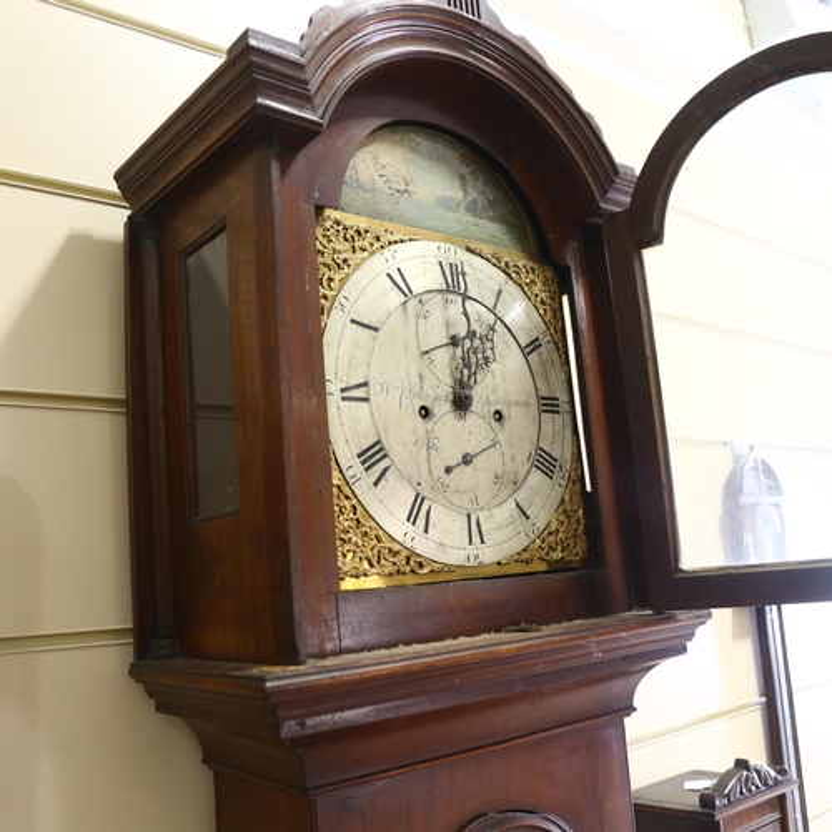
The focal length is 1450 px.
The carved wood detail at <742, 784> has a depth from the camera of 1.67 m.
The camera sees the glass pane at <212, 381> at a depth of 1.33 m.
The distance between the camera and the clock dial at <448, 405> comes out to 1.37 m.
The z-distance from the camera to the spot at <328, 277> is 1.31 m.
The spot at <764, 213> has a depth from the camera of 1.55 m.
The scene depth at the spot at <408, 346> is 1.36 m.
In camera coordinates, the spot at <52, 295> has a depth of 1.41 m.
